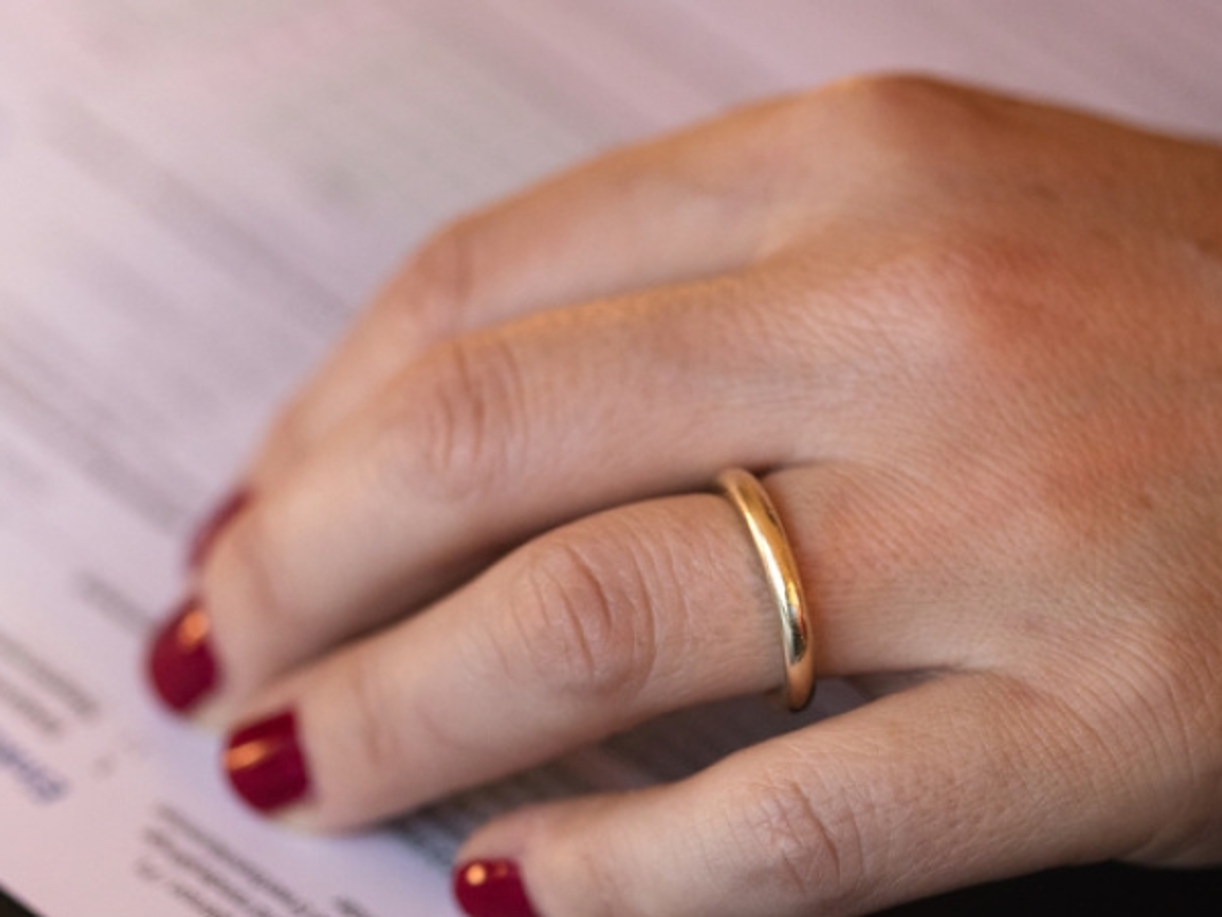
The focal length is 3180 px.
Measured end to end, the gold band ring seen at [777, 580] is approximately 19 mm.
